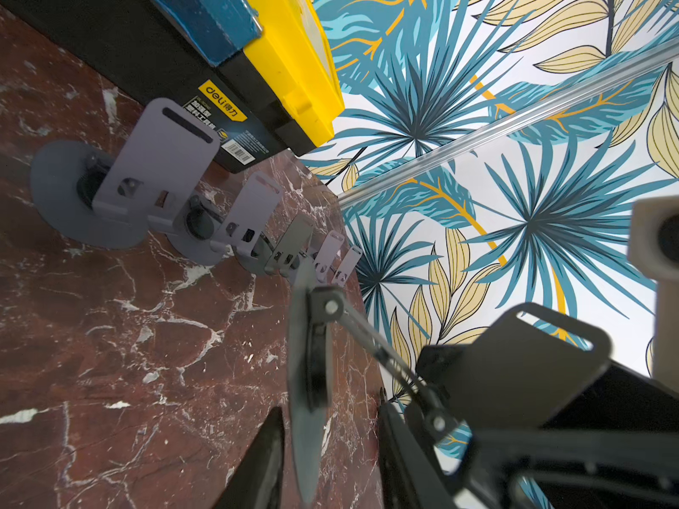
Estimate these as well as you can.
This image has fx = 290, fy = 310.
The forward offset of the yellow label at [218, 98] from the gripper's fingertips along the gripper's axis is 10.6 in.
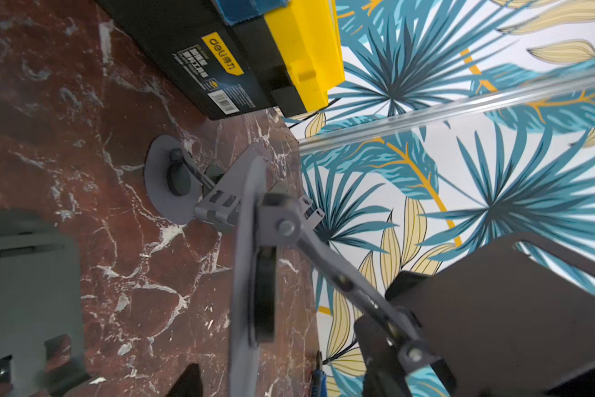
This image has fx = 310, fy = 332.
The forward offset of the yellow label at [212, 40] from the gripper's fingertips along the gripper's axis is 9.9 in.
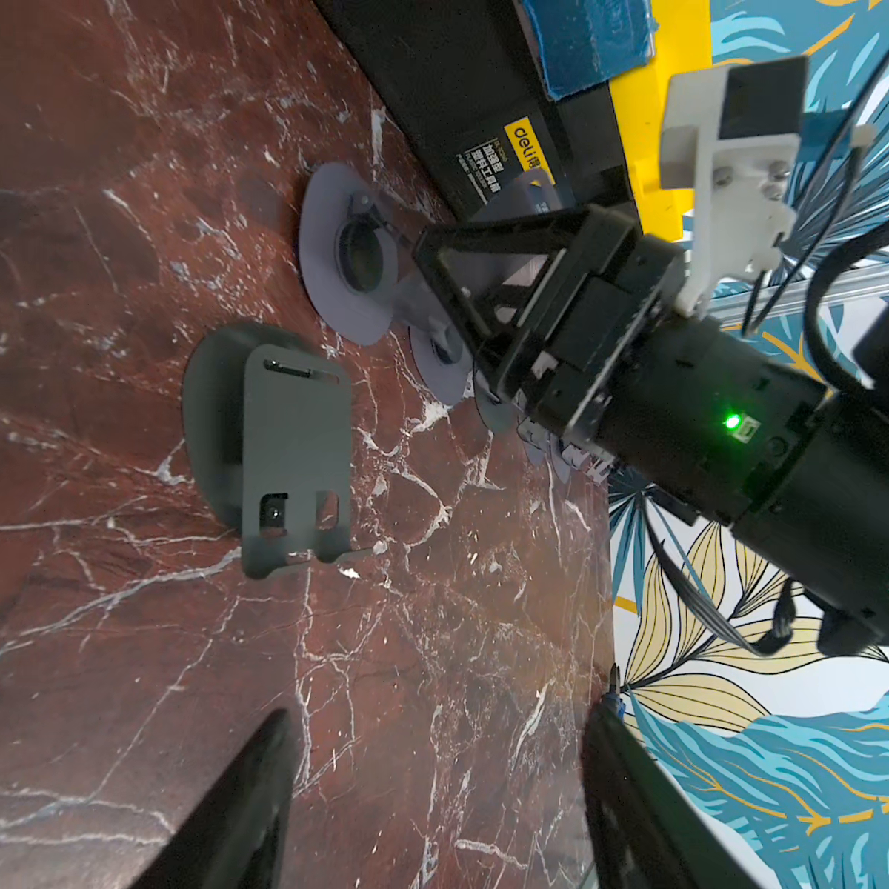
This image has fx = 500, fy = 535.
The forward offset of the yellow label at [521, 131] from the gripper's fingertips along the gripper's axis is 11.7 in.
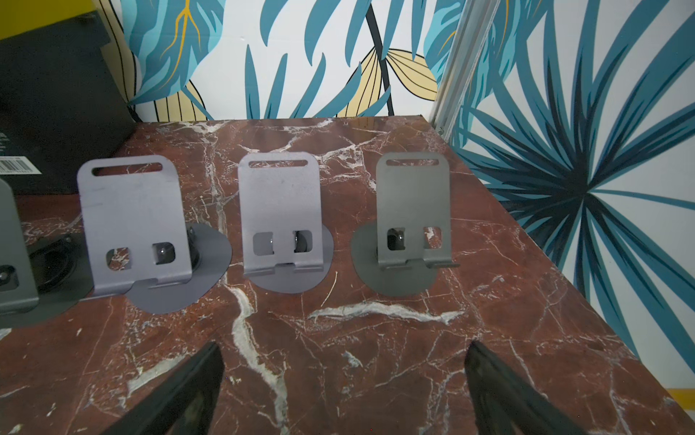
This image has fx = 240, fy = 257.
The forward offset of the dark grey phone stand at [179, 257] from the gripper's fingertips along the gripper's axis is 3.0 in.
